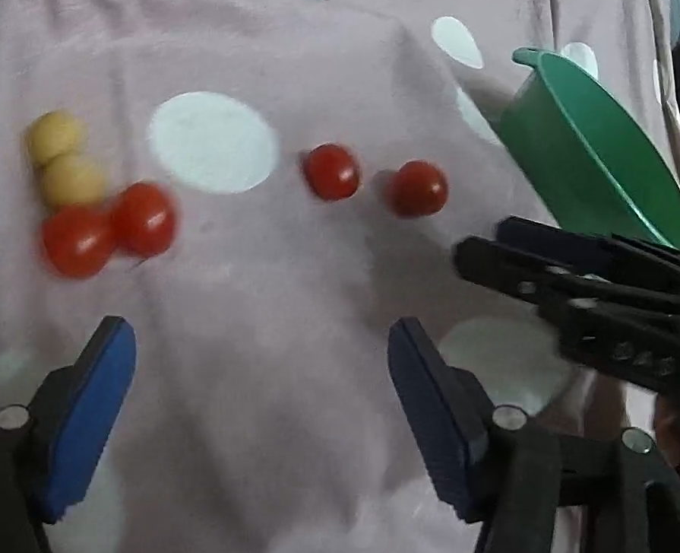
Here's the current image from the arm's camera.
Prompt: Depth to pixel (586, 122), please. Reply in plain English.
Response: That's 39.2 cm.

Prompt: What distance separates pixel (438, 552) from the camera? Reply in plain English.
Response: Roughly 14.6 cm.

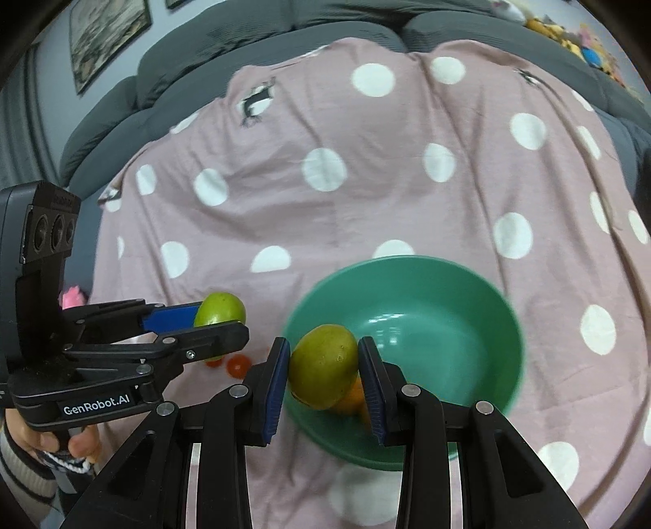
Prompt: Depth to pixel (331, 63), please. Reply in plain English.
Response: That's 30.8 cm.

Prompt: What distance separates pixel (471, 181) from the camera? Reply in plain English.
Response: Roughly 33.6 cm.

